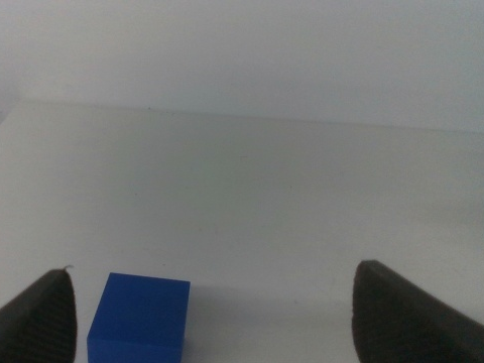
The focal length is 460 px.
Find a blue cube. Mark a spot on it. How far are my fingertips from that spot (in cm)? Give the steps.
Where the fingertips would meet: pixel (217, 293), depth ≈ 11.9 cm
Blue cube: pixel (140, 318), depth ≈ 25.8 cm
Ahead = object depth − fingertip depth = 25.8 − 11.9 = 13.9 cm
Right of the fingertips ≈ -3.9 cm
Down from the fingertips ≈ 4.7 cm
Total distance = √(ahead² + right² + down²) = √(13.9² + (-3.9)² + 4.7²) = 15.2 cm
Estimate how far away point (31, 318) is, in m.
0.092
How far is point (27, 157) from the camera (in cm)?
49.2
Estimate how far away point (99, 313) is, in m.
0.259
